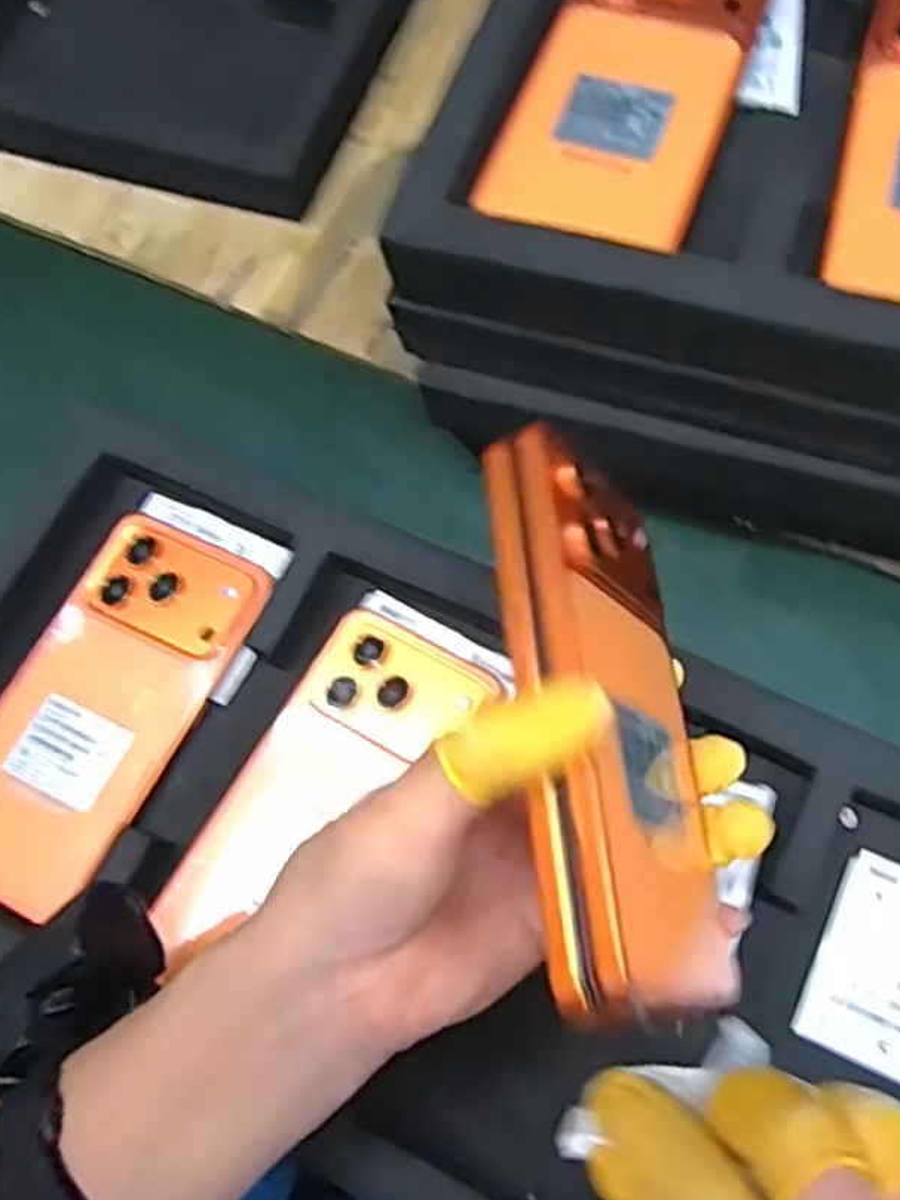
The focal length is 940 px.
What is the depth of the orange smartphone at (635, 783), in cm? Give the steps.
Opposite edges: (555, 433), (639, 1020)
Physical size across the view: about 16.6 cm
Apparent size = sqrt((639 - 555)^2 + (1020 - 433)^2) = 593 px
Distance from the camera = focal length * physical size / apparent size = 940 * 16.6 / 593 = 26.3 cm
